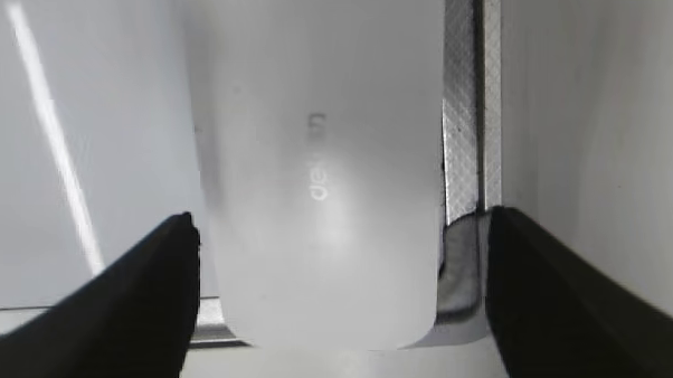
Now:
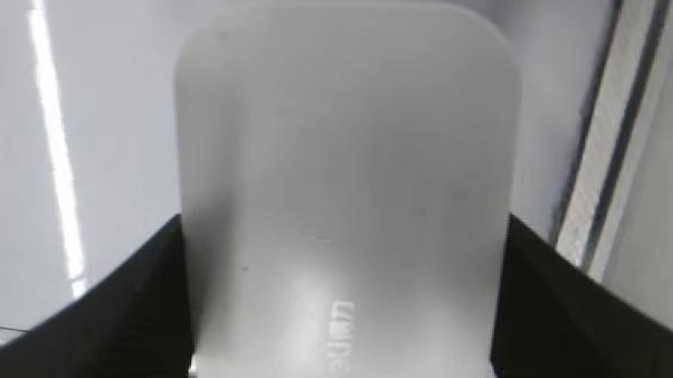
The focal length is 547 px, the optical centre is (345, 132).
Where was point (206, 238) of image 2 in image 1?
moved
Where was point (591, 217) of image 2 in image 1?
[469, 56]
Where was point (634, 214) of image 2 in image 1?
[527, 56]
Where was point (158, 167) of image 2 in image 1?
out of view
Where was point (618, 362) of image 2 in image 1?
on the gripper
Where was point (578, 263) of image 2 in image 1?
[470, 116]
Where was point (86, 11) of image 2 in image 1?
out of view
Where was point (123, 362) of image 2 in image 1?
on the gripper
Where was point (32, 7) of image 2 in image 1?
out of view
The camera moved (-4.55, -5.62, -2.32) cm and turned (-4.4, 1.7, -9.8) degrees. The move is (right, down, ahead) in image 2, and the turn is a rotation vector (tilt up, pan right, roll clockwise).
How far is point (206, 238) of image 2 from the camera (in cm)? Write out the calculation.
Same point in image 1: it moved, so can't triangulate
Depth ≈ 10.7 cm
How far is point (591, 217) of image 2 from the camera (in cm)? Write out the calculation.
Same point in image 1: (469, 56)
Lens distortion: small
With the camera's turn undone = (469, 56) rotated by (4.4, -1.7, 9.8) degrees = (468, 35)
Disparity in y = 35 − 217 = -182 px
Pixels from centre = 35 − 132 = -97 px
Depth = (focal length × move down − pixels from centre × move ahead) / disparity = (547 × (-5.62) − (-97) × (-2.32)) / (-182) = (-3074.14 − 225.04) / (-182) = -3299.18 / (-182) = 18.1 cm
